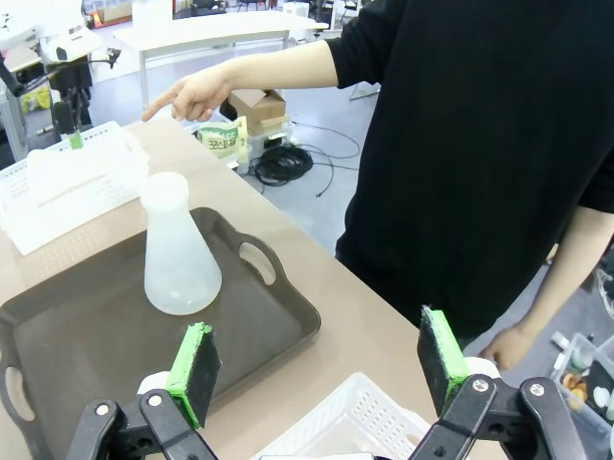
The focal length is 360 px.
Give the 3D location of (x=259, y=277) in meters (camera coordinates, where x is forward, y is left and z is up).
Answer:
(0.497, 0.066, -0.065)

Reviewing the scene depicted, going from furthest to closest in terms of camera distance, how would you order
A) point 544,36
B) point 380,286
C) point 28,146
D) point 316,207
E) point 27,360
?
point 28,146 > point 316,207 > point 380,286 > point 27,360 > point 544,36

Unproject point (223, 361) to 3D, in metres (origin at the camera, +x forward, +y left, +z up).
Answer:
(0.401, 0.098, -0.153)

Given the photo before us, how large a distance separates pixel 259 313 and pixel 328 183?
168.8cm

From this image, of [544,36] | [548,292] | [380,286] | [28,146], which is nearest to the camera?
[544,36]

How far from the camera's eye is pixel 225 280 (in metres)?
0.490

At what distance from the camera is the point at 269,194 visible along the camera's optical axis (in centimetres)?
197.3

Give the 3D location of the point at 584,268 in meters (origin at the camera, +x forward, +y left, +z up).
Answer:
(0.408, -0.392, -0.050)

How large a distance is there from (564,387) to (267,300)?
4.174ft

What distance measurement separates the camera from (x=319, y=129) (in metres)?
2.566

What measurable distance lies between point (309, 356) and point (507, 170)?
31.8 cm

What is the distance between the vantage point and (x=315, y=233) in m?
1.785

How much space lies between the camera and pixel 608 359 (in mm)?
1085

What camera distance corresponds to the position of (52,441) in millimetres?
287

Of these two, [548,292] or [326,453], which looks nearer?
[326,453]

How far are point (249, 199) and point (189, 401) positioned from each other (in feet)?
1.789

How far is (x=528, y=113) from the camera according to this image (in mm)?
328

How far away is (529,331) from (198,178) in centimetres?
62.4

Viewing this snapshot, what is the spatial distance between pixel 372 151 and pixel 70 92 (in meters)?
0.495

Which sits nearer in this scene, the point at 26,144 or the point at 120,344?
the point at 120,344

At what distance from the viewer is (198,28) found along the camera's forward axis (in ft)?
5.511

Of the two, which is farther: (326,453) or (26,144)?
(26,144)

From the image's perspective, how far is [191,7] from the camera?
14.415 feet
